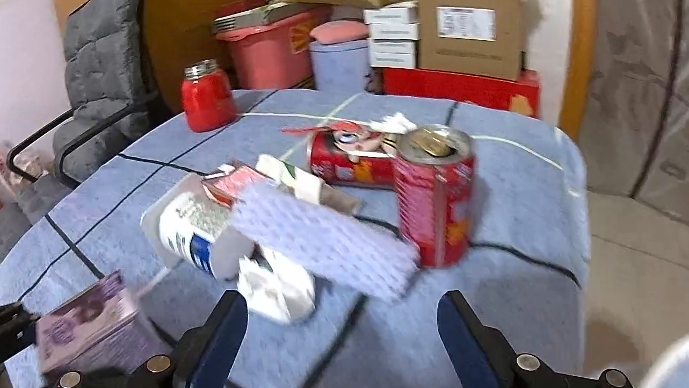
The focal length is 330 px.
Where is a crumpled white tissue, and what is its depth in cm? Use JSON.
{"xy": [278, 291], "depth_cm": 18.8}
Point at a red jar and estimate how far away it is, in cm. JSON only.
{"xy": [205, 97], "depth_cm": 45.1}
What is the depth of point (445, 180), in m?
0.178
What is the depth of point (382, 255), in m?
0.197
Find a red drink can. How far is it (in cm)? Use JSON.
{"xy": [436, 202], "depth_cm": 18.6}
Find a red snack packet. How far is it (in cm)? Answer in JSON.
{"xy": [362, 143], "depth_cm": 27.9}
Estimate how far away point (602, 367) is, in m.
0.557
